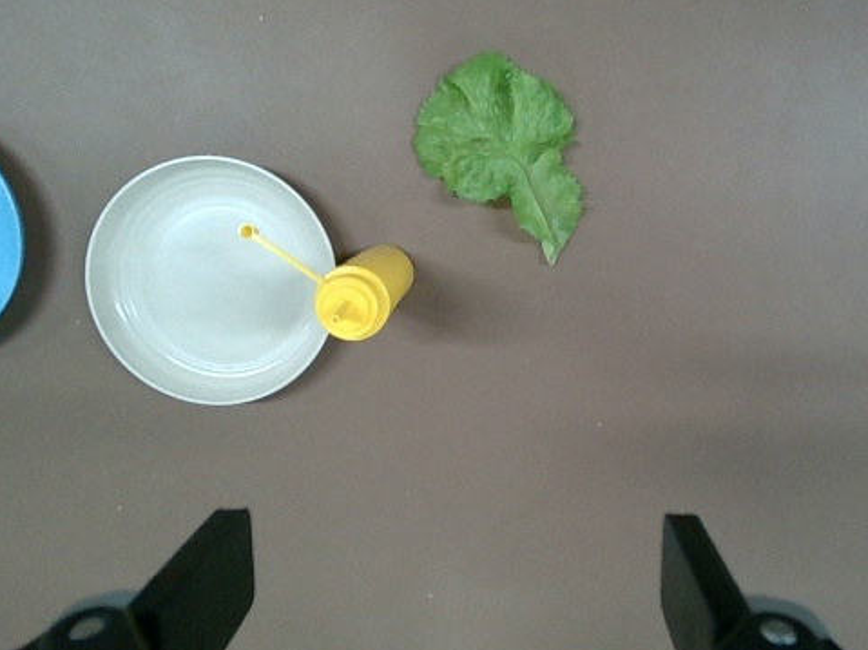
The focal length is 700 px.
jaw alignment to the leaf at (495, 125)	Right: 0.3 centimetres, then up: 13.0 centimetres.
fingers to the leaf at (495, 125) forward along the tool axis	40.4 centimetres.
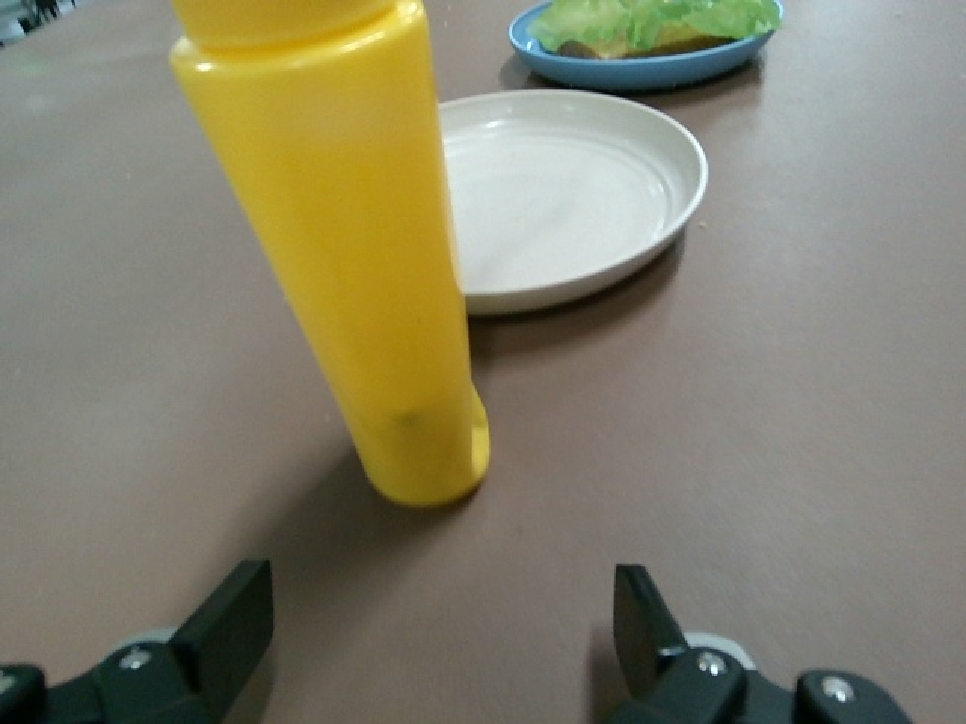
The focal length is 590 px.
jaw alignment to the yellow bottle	Left: 1.9 centimetres, then up: 11.1 centimetres.
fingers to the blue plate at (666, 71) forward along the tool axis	23.1 centimetres.
